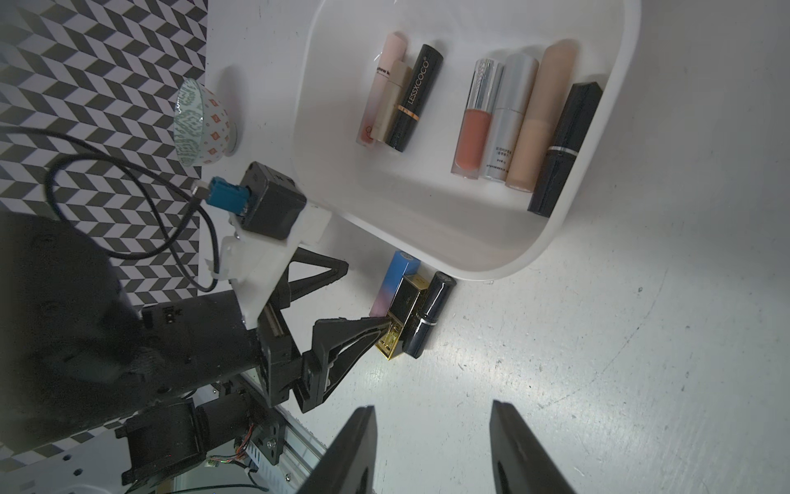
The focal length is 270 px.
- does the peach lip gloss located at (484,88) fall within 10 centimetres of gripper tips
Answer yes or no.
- No
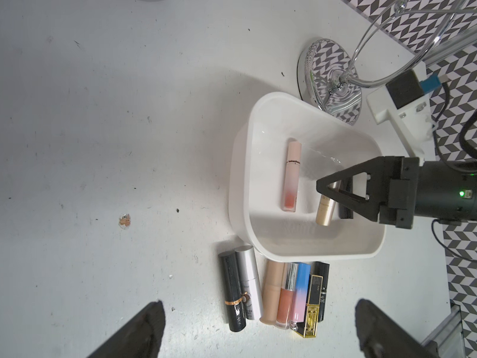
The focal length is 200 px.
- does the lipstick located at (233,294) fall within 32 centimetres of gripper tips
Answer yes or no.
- Yes
